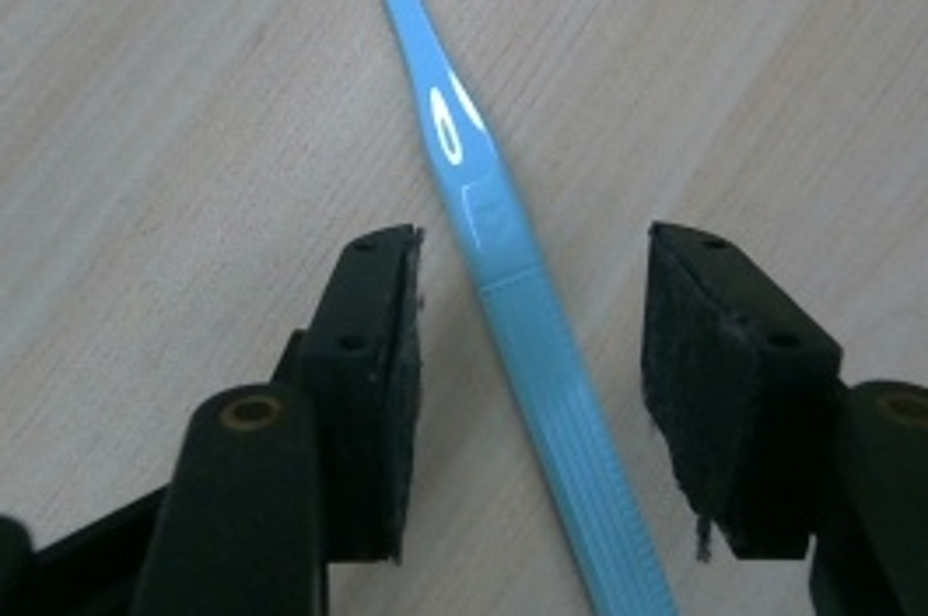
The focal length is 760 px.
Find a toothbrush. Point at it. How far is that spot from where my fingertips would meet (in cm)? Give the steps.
Where the fingertips would meet: pixel (537, 281), depth ~ 11.4 cm
Toothbrush: pixel (635, 607), depth ~ 12.5 cm
Ahead = object depth - fingertip depth = 12.5 - 11.4 = 1.1 cm
Right of the fingertips ~ 1.7 cm
Down from the fingertips ~ 5.5 cm
Straight-line distance = sqrt(ahead**2 + right**2 + down**2) = sqrt(1.1**2 + 1.7**2 + 5.5**2) = 5.9 cm
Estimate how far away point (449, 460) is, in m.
0.13
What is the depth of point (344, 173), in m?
0.14
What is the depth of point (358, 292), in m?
0.08
